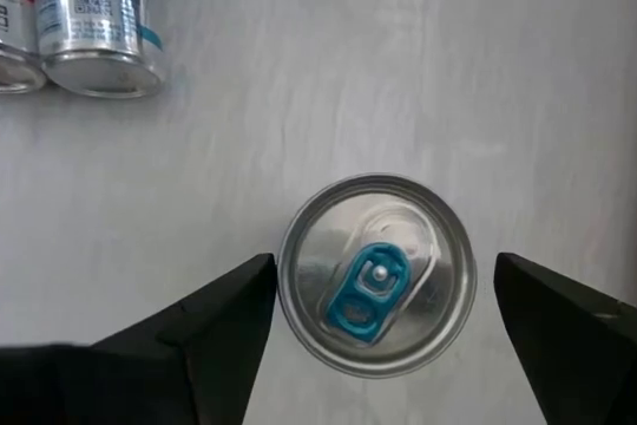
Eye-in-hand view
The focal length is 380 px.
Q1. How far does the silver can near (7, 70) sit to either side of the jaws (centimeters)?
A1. left by 16.9 cm

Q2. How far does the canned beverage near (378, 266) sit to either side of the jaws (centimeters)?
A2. left by 0.4 cm

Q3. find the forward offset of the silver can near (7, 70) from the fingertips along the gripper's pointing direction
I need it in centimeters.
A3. 9.1 cm

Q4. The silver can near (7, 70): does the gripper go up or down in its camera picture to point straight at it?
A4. up

